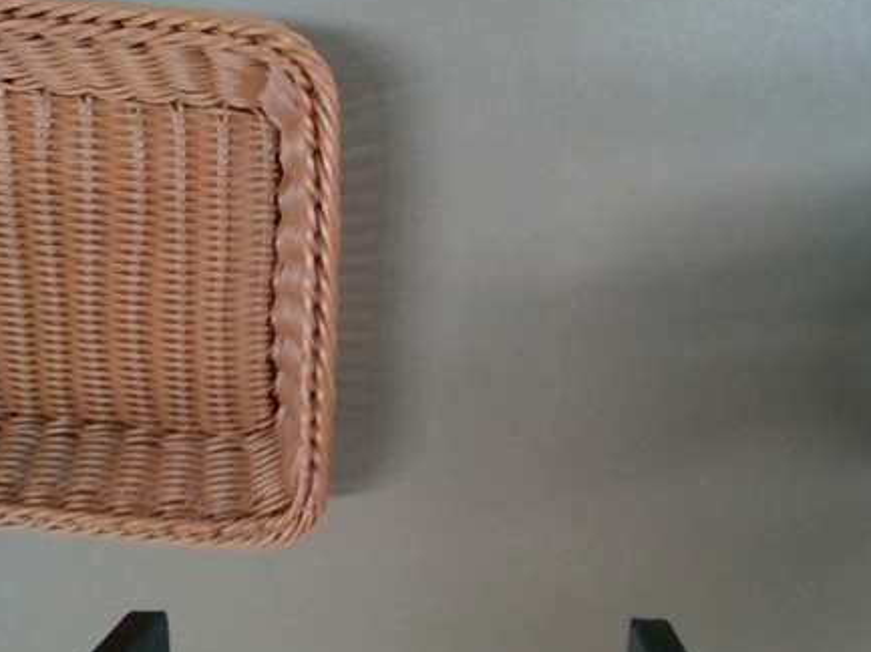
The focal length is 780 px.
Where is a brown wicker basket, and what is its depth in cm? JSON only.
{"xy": [69, 204], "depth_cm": 39.1}
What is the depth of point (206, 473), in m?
0.416
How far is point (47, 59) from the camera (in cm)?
34.5
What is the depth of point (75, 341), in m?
0.415
